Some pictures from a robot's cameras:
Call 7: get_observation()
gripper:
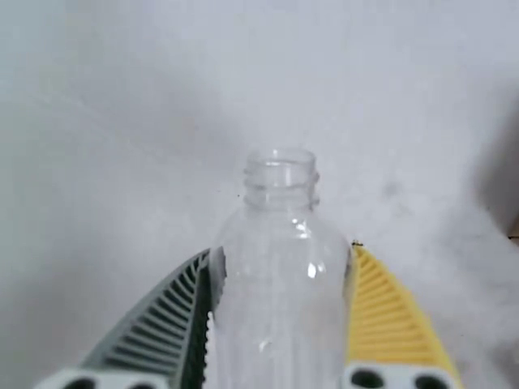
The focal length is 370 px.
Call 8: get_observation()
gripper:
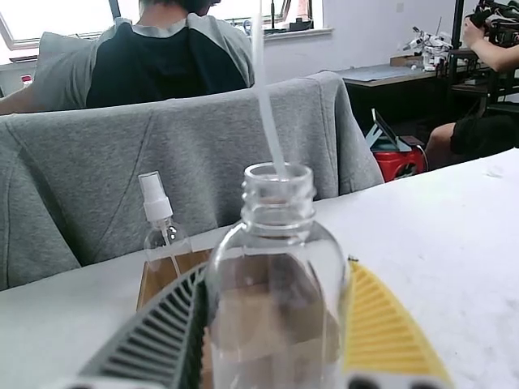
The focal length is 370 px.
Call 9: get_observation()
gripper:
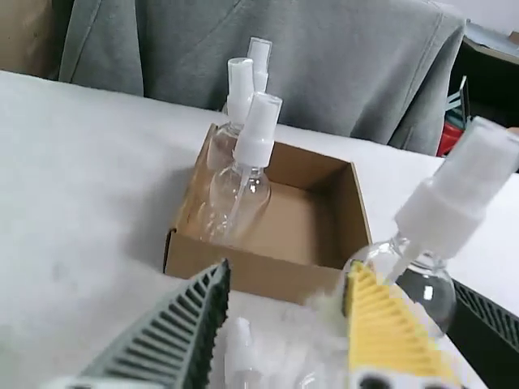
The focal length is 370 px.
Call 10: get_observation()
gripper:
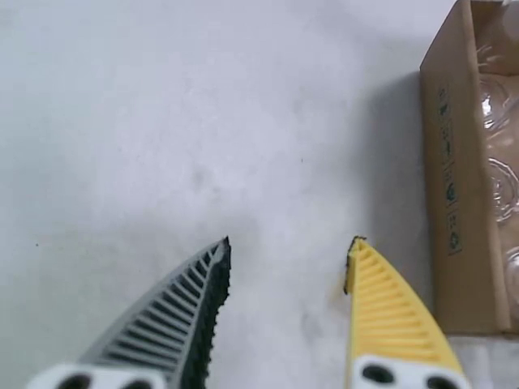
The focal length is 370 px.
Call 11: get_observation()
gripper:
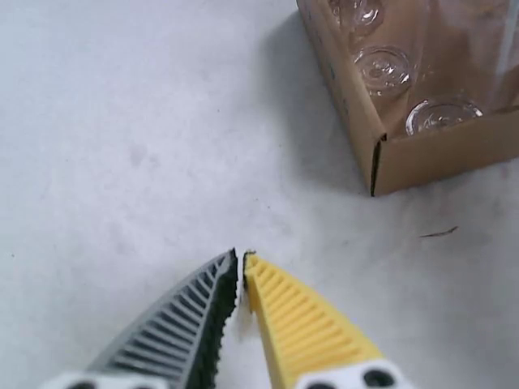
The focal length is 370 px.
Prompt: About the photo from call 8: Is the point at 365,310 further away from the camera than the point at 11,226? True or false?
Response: False

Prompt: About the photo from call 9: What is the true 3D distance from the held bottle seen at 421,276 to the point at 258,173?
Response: 13.9 centimetres

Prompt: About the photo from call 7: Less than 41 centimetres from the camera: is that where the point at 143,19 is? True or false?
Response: True

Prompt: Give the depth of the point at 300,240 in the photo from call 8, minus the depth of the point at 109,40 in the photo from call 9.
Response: -36.1 centimetres

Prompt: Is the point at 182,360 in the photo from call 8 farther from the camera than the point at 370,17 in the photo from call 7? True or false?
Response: False

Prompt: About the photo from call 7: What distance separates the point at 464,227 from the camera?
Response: 22.1 centimetres

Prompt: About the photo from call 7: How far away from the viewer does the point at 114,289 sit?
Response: 21.1 centimetres

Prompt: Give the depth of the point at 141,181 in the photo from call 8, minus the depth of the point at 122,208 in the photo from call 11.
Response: 11.4 centimetres

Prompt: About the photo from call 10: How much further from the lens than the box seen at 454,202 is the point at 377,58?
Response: 7.1 centimetres

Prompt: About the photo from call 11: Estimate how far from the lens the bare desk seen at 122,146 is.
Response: 22.7 centimetres

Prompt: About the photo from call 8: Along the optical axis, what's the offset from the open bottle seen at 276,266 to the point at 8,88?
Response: 142.1 centimetres

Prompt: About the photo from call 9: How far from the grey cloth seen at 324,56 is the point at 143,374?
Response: 46.2 centimetres

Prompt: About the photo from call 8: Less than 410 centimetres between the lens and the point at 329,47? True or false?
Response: True

